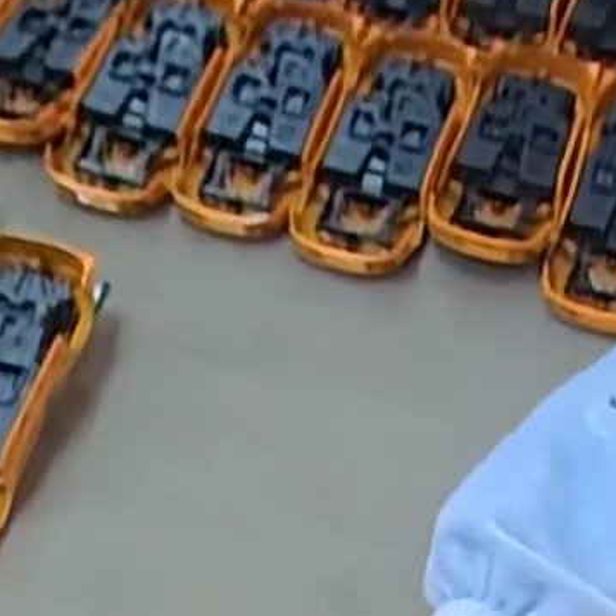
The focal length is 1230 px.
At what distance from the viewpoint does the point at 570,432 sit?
357 millimetres

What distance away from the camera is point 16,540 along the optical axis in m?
0.422

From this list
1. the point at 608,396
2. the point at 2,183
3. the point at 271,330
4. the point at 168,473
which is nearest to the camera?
the point at 608,396

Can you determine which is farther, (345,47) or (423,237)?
(345,47)

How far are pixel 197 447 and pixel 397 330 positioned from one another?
0.102 meters

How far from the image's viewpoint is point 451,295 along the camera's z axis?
0.512 m

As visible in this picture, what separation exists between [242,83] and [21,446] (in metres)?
0.215

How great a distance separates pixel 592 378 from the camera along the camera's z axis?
0.380 metres

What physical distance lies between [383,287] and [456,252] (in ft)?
0.112

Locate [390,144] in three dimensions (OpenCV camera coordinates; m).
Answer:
(0.036, -0.070, 0.533)

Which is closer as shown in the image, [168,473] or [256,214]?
[168,473]

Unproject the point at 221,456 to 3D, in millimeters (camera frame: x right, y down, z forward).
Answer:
(-31, 54, 448)

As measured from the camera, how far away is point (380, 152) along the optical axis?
0.533 m

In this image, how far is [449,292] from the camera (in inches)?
20.20

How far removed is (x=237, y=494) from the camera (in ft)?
1.442

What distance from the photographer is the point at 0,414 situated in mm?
425

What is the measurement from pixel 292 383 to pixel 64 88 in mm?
186

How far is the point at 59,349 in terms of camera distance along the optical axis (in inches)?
17.25

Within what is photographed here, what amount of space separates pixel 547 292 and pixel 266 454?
0.132 m

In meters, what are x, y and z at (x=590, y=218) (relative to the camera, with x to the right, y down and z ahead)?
(0.119, -0.038, 0.514)

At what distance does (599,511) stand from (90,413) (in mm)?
209

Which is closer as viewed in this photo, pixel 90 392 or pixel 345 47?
pixel 90 392

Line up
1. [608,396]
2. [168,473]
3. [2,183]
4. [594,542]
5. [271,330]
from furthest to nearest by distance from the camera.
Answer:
[2,183]
[271,330]
[168,473]
[608,396]
[594,542]
